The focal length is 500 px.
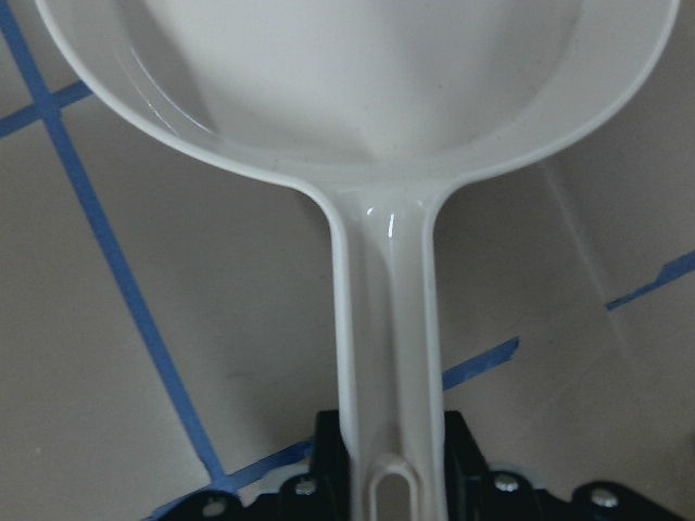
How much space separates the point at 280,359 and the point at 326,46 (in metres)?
0.166

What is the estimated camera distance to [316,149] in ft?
0.673

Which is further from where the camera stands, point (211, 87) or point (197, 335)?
point (197, 335)

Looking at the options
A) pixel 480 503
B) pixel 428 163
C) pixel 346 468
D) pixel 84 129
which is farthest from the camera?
pixel 84 129

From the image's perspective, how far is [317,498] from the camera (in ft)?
0.354

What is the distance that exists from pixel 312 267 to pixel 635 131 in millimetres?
198

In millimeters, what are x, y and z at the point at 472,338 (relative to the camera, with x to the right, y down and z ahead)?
(69, 43, 286)

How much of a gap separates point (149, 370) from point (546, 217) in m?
0.241

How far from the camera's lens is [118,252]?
0.930 ft

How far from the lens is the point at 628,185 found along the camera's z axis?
0.934 ft

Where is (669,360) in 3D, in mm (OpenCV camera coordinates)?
(182, 56, 287)

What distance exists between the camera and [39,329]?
0.284 meters

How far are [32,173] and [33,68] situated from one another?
58 mm

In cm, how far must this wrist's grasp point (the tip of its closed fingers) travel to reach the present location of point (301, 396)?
13.3

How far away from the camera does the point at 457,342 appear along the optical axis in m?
0.286

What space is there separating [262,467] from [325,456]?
17.7 centimetres

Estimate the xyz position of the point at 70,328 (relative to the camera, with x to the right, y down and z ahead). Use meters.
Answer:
(-0.158, 0.037, 0.284)

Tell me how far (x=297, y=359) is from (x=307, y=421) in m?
0.036

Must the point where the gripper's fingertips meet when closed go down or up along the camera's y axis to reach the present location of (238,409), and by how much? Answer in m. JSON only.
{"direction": "down", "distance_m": 0.026}

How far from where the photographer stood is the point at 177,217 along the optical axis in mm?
284

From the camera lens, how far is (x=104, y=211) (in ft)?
0.928

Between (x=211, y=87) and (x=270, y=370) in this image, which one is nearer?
(x=211, y=87)

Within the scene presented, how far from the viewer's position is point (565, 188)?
0.284 meters

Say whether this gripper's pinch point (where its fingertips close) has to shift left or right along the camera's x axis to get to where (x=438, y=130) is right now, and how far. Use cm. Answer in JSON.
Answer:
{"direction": "right", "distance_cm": 2.4}

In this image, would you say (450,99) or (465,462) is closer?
(465,462)

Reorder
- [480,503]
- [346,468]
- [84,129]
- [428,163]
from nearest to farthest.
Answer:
[480,503] → [346,468] → [428,163] → [84,129]

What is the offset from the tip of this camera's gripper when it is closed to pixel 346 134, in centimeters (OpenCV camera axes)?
(-1.4, -11.0, 4.7)
